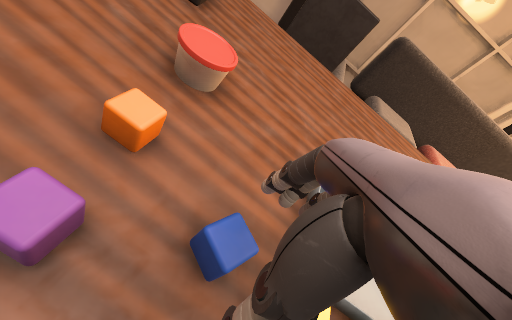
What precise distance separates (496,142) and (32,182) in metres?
3.120

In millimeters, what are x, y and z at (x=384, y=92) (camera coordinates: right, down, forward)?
(1245, -654, 2213)

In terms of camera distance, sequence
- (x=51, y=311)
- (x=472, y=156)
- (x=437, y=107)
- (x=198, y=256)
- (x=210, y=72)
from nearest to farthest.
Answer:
1. (x=51, y=311)
2. (x=198, y=256)
3. (x=210, y=72)
4. (x=437, y=107)
5. (x=472, y=156)

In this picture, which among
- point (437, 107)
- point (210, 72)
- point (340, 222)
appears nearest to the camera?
point (340, 222)

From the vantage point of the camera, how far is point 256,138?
378mm

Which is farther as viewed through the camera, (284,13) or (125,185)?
(284,13)

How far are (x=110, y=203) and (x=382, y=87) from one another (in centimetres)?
251.0

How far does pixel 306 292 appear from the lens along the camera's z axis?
7.6 cm

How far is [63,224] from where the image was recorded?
153 mm

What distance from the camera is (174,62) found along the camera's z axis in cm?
37.2

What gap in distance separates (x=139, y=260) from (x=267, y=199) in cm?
17.0

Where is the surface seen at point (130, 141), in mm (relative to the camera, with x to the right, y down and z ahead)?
(-128, -19, 233)

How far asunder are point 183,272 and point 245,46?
0.513 m

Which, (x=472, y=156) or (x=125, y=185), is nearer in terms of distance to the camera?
(x=125, y=185)

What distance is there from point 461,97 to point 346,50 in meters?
1.439

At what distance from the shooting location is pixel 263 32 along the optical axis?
676 mm

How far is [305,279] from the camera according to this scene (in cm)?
7.5

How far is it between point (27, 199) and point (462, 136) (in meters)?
2.981

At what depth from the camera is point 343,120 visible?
63.4 centimetres

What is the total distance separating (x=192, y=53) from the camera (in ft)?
1.020

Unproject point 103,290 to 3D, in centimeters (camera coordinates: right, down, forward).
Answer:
(-11.6, 9.9, 17.4)

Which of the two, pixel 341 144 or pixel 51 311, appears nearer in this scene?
pixel 341 144

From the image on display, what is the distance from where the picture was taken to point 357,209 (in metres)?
0.071
